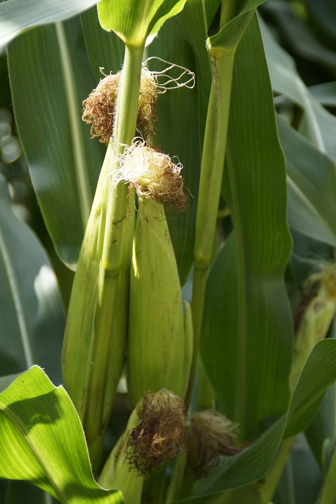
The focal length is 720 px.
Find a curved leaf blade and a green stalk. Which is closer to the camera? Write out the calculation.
Curved leaf blade: pixel (252, 255), depth ≈ 88.1 cm
Green stalk: pixel (114, 247), depth ≈ 69.8 cm
Comparison: 69.8 < 88.1
Closer to the camera: green stalk
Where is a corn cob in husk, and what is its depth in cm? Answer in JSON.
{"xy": [156, 311], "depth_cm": 73.2}
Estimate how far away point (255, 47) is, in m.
0.81
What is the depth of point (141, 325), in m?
0.73
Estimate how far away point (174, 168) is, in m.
0.71
